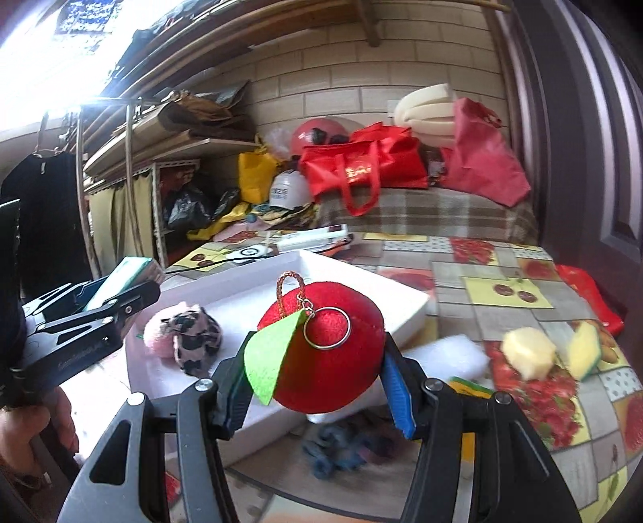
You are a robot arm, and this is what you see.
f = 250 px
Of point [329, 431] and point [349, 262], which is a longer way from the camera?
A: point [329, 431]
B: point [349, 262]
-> B
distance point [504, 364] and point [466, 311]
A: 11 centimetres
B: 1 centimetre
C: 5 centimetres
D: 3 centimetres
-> A
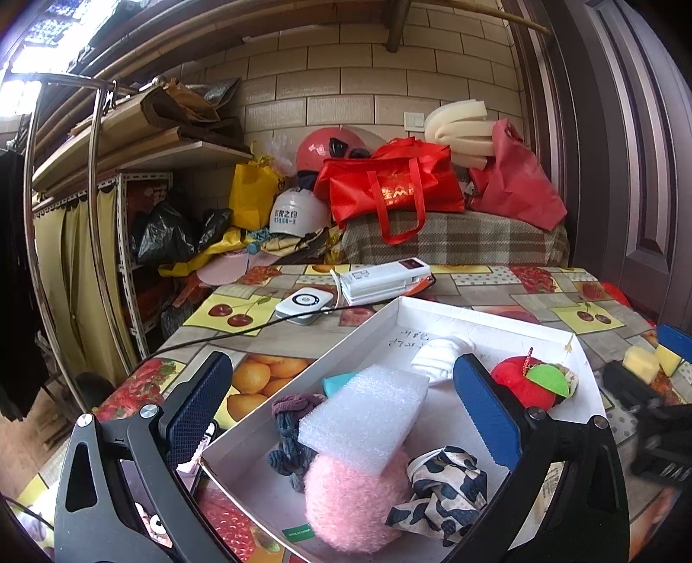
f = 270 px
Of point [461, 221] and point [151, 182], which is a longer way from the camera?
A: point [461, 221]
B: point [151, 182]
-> B
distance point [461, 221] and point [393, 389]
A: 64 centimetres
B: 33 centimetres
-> A
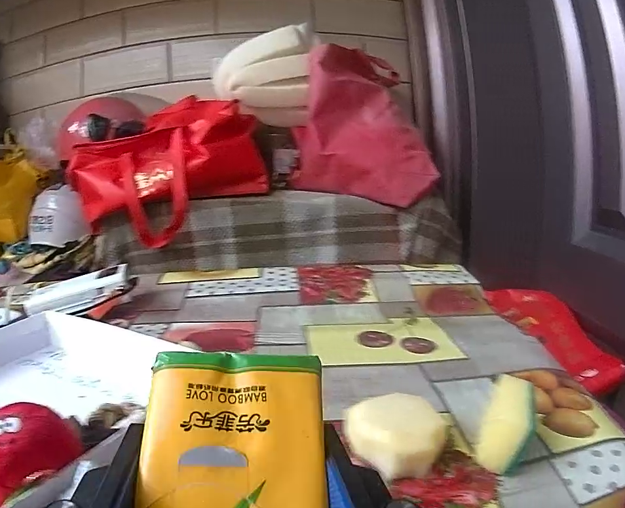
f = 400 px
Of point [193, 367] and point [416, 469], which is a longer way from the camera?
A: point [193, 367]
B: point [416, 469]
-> B
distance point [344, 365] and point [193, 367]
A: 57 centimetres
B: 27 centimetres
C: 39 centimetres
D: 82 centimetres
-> B
